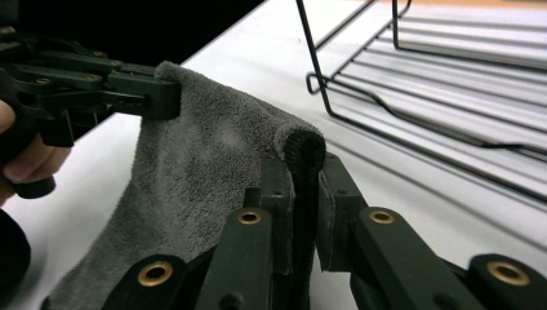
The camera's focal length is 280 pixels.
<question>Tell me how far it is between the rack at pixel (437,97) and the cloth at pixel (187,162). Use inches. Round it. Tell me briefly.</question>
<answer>roughly 8 inches</answer>
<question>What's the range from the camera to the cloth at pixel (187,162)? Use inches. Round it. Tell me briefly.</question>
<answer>Maybe 7 inches.</answer>
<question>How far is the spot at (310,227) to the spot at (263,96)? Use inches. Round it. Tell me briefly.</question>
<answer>9 inches or so.</answer>
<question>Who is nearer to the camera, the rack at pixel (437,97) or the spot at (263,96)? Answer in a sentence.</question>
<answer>The rack at pixel (437,97) is nearer the lens.</answer>
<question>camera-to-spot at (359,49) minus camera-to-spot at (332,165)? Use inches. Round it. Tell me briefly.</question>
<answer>8 inches behind.</answer>
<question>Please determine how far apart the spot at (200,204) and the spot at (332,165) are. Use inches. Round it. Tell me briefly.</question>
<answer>About 4 inches apart.</answer>
